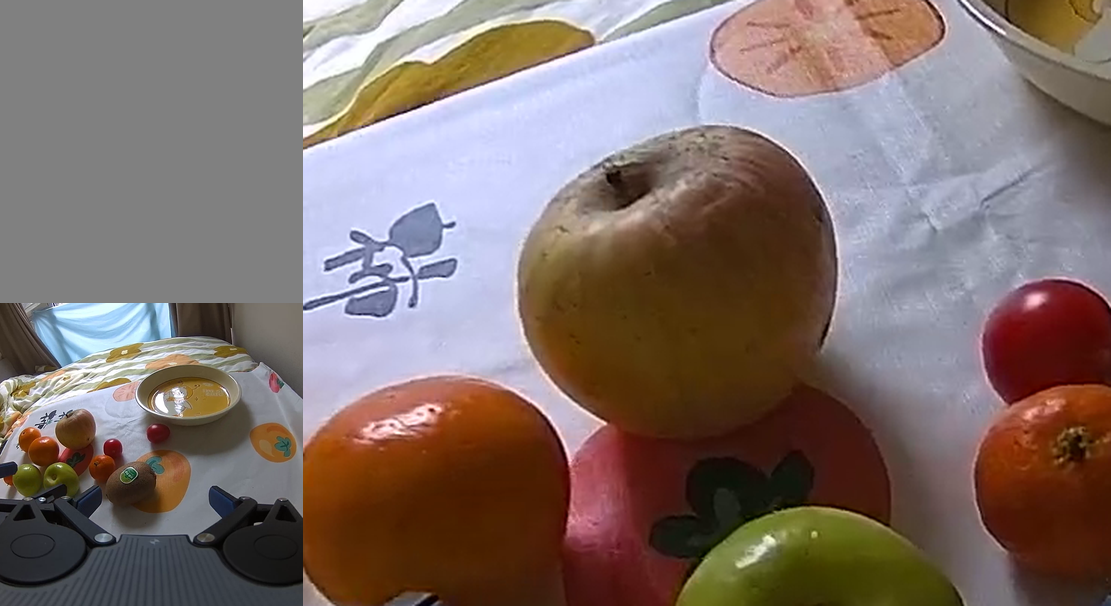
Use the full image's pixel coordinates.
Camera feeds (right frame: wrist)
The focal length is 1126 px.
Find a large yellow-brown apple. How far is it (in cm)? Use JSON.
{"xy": [678, 278], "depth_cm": 23.1}
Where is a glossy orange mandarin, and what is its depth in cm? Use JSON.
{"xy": [430, 488], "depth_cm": 21.4}
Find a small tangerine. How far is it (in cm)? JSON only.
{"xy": [1074, 476], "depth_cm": 20.6}
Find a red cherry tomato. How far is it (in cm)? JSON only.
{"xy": [1050, 337], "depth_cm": 23.6}
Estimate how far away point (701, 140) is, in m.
0.248
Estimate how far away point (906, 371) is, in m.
0.270
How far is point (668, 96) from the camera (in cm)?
37.9
